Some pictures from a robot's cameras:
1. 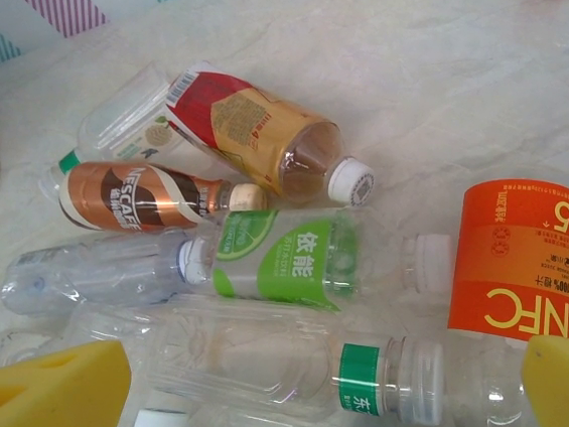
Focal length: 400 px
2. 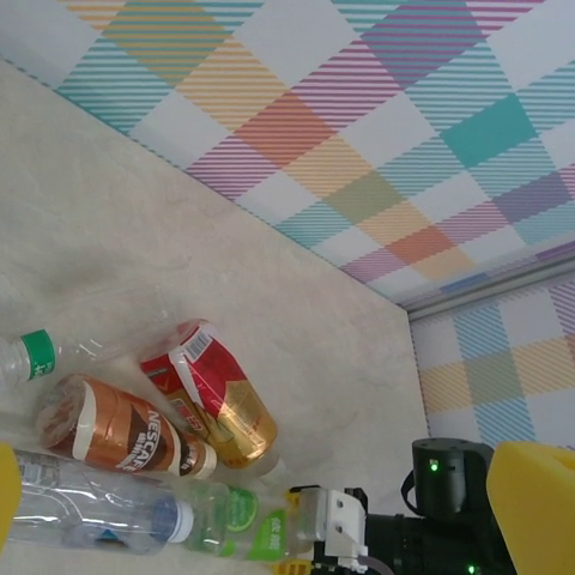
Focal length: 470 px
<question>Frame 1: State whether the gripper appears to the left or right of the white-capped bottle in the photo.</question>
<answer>Left.</answer>
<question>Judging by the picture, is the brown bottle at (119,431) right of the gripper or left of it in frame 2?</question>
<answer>Left.</answer>
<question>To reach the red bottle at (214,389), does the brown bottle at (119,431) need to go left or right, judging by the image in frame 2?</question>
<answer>Right.</answer>
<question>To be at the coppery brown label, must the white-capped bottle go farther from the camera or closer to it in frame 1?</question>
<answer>Farther.</answer>
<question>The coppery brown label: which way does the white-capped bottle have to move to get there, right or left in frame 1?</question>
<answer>Left.</answer>
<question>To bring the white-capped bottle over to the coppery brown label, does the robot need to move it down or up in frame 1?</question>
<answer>Up.</answer>
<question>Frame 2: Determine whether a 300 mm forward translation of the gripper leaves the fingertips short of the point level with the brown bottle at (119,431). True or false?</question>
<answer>False.</answer>
